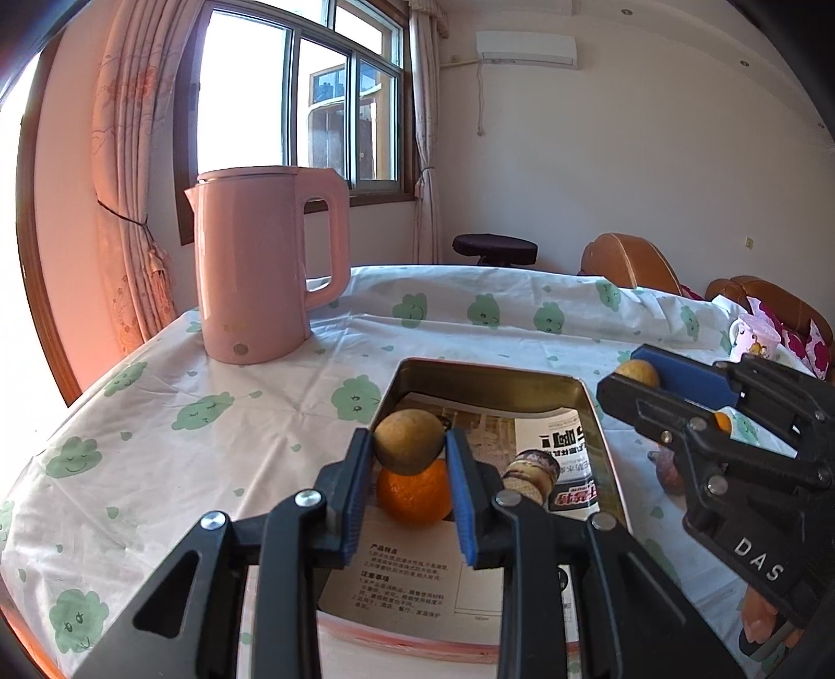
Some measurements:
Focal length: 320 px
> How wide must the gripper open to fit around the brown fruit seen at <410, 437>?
0.025 meters.
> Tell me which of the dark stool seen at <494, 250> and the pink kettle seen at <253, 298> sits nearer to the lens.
The pink kettle.
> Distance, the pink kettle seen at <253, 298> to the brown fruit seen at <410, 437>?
0.270 meters.
